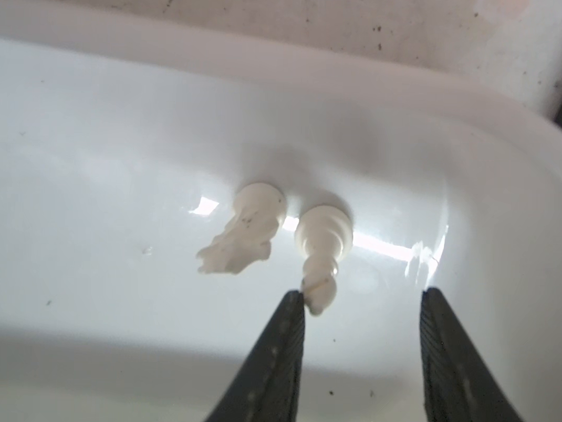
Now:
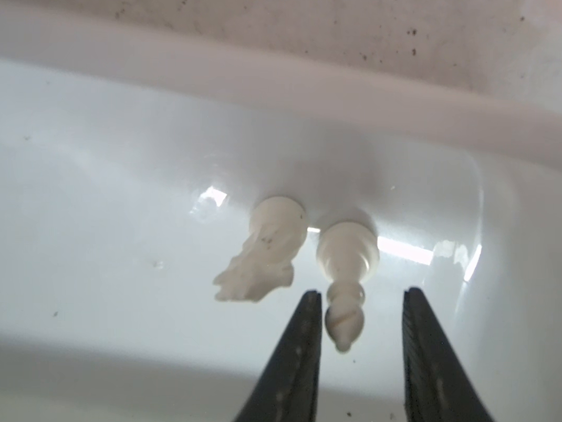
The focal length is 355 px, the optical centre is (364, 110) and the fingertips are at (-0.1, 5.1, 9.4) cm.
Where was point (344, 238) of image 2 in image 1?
[319, 219]
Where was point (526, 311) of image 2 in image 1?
[485, 280]
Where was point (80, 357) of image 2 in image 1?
[73, 344]
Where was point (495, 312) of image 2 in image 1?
[462, 286]
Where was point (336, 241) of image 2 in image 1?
[313, 223]
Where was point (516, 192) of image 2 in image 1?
[474, 172]
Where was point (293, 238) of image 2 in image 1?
[272, 218]
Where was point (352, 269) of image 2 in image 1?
[326, 246]
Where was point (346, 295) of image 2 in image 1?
[320, 267]
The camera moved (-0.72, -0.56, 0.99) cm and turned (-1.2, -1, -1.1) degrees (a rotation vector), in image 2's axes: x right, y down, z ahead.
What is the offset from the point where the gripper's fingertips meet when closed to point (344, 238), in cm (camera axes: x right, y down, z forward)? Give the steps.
Match in image 1: (319, 219)
Lens distortion: small
With the camera's turn undone = (319, 219) rotated by (1.2, 1, 1.1) degrees = (324, 210)
Parallax in y = 210 - 238 = -28 px
Pixels from centre = 210 - 110 = 100 px
Depth = (focal length · move down - pixels from centre · move ahead) / parallax = (355 · (-0.56) - 100 · 0.99) / (-28) = (-198.8 - 99) / (-28) = -297.8 / (-28) = 10.6 cm
Right of the camera ≈ -0.6 cm
Down from the camera ≈ 3.6 cm
From the fingertips = (right, down, depth) - fingertips = (-0.6, 3.6, 10.6) - (-0.1, 5.1, 9.4) = (-0.5, -1.5, 1.2) cm
If I closed now, would that point be between the fingertips? no
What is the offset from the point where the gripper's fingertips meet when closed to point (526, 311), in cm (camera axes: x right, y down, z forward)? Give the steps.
Match in image 1: (485, 280)
Lens distortion: small
With the camera's turn undone = (485, 280) rotated by (1.2, 1, 1.1) degrees = (488, 274)
Parallax in x = 488 - 526 = -38 px
Pixels from centre = 488 - 364 = 124 px
Depth = (focal length · move right - pixels from centre · move ahead) / parallax = (355 · (-0.72) - 124 · 0.99) / (-38) = (-255.6 - 122.76) / (-38) = -378.36 / (-38) = 10.0 cm
Right of the camera ≈ 4.5 cm
Down from the camera ≈ 5.3 cm
From the fingertips = (right, down, depth) - fingertips = (4.5, 5.3, 10.0) - (-0.1, 5.1, 9.4) = (4.6, 0.2, 0.6) cm
If I closed now, would that point be between the fingertips? maybe
